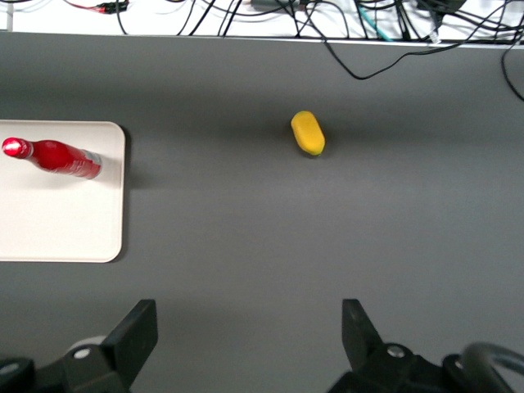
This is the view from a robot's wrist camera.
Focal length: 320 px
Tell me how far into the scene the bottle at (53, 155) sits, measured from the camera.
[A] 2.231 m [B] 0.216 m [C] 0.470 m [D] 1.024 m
C
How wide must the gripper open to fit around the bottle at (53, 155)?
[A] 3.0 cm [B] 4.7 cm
B
